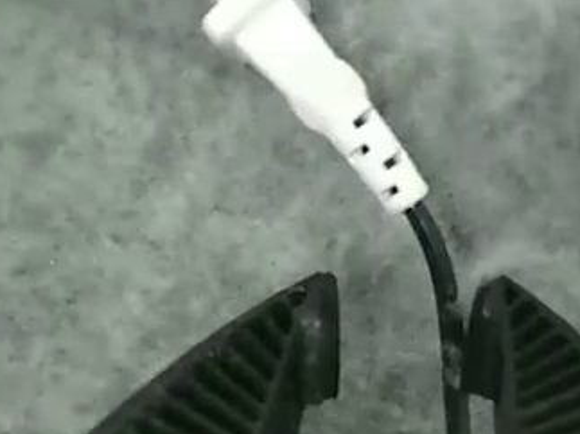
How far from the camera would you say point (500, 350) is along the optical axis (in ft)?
0.37

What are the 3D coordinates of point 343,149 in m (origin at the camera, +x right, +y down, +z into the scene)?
(0.008, -0.010, 0.125)

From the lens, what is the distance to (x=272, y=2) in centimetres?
12.0

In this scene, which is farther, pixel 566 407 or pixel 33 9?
pixel 33 9

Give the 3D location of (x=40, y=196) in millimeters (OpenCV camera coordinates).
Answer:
(-37, -3, 126)

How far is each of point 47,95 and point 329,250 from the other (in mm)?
49

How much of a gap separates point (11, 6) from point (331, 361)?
7.0 centimetres

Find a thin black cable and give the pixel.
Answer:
(435, 259)

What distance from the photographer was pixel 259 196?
133 mm

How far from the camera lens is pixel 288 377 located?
11.1 centimetres

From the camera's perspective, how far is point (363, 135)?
4.85 inches

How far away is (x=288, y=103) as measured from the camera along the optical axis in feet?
0.41

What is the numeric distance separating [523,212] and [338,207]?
0.113 feet

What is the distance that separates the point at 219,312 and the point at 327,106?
1.49 inches

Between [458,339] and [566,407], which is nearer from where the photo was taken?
[566,407]

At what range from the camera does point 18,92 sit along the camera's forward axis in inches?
4.90

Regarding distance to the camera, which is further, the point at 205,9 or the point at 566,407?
the point at 205,9

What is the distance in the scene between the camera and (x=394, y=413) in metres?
0.14
